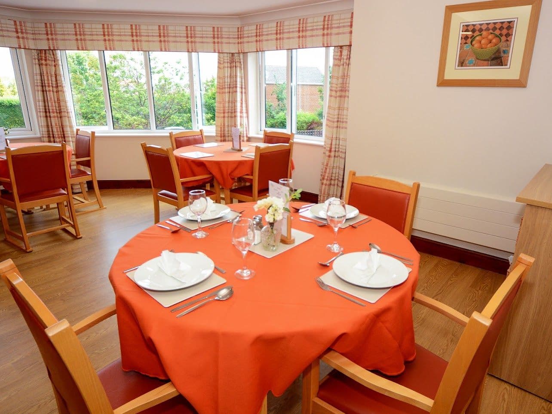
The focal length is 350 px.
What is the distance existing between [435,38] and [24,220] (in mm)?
4455

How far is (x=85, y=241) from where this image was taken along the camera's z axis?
3430 mm

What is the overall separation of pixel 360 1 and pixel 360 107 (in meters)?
0.86

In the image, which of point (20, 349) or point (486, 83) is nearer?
point (20, 349)

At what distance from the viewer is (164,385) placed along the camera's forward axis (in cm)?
102

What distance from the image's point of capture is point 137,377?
46.9 inches

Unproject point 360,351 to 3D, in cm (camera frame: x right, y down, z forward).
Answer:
(27, 46, 112)

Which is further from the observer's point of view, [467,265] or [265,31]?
[265,31]

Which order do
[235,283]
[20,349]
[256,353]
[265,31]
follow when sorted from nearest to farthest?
[256,353] < [235,283] < [20,349] < [265,31]

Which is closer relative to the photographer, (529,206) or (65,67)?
(529,206)

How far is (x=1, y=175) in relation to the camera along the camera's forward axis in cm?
323

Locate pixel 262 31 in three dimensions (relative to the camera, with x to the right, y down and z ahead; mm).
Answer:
(-178, -2249, 4529)

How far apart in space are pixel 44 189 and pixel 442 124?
11.3ft

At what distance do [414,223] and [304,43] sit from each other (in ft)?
8.26

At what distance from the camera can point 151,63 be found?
5.09 metres

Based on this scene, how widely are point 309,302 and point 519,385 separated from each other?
1374mm

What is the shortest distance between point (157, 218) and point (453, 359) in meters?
3.02

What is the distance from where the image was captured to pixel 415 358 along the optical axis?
4.20 feet

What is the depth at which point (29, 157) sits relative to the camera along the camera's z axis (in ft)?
9.71

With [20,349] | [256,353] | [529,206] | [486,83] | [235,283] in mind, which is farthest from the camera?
[486,83]

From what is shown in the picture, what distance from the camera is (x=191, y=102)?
5.29 metres

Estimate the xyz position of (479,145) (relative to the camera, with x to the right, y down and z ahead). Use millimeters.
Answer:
(1527, -458, 2637)

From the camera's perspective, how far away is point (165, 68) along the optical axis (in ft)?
16.8
